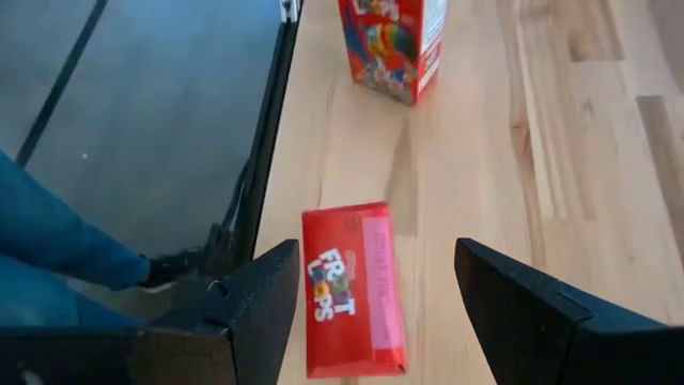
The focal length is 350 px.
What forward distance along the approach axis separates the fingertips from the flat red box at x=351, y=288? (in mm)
About 25 mm, forward only.

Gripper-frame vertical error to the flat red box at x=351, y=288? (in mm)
Shift 32 mm down.

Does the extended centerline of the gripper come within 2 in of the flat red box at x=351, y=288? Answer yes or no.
yes

